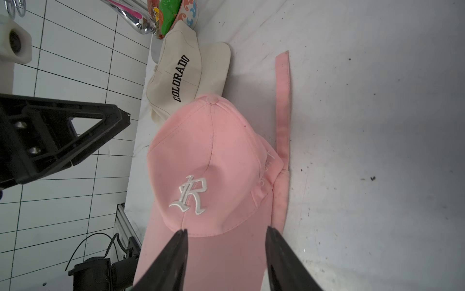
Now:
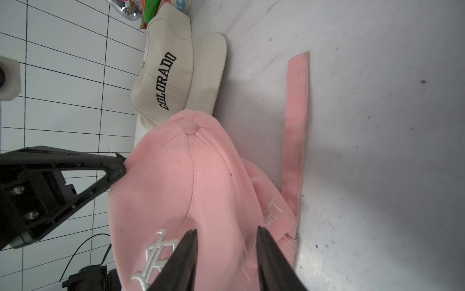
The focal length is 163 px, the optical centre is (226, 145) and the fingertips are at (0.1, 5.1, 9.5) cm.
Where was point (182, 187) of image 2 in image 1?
[204, 145]
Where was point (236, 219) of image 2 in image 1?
[251, 154]
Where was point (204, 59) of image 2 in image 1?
[211, 61]
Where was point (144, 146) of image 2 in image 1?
[176, 117]
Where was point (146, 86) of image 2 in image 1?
[164, 81]
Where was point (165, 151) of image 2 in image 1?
[191, 120]
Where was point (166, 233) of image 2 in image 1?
[194, 176]
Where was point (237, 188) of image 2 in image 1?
[250, 133]
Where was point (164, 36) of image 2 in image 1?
[180, 43]
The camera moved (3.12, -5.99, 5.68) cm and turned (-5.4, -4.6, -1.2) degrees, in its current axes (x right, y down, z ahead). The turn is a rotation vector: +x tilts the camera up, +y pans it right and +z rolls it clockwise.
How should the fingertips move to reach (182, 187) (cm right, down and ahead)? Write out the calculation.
Same point in image 1: (204, 145)
Lens distortion: small
With the camera's turn undone = (204, 145) rotated by (5.4, 4.6, 1.2) degrees = (217, 129)
Shift in y = 129 − 187 = -58 px
Pixels from centre = 129 − 145 = -16 px
Depth = (focal length × move down − pixels from centre × move ahead) ÷ shift = (163 × (-5.99) − (-16) × 5.68) ÷ (-58) = (-976.37 − (-90.88)) ÷ (-58) = -885.49 ÷ (-58) = 15.3 cm
Right of the camera ≈ -4.1 cm
Down from the camera ≈ 3.6 cm
From the fingertips = (right, down, depth) − fingertips = (-4.1, 3.6, 15.3) − (0.1, 5.1, 9.5) = (-4.2, -1.5, 5.8) cm
Between the fingers? no
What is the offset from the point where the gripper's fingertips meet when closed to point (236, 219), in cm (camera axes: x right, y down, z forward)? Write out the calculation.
Same point in image 1: (251, 154)
Lens distortion: small
With the camera's turn undone = (251, 154) rotated by (5.4, 4.6, 1.2) degrees = (265, 139)
Shift in y = 139 − 219 = -80 px
Pixels from centre = 139 − 145 = -6 px
Depth = (focal length × move down − pixels from centre × move ahead) ÷ shift = (163 × (-5.99) − (-6) × 5.68) ÷ (-80) = (-976.37 − (-34.08)) ÷ (-80) = -942.29 ÷ (-80) = 11.8 cm
Right of the camera ≈ 0.7 cm
Down from the camera ≈ 5.0 cm
From the fingertips = (right, down, depth) − fingertips = (0.7, 5.0, 11.8) − (0.1, 5.1, 9.5) = (0.6, -0.1, 2.3) cm
Between the fingers? no
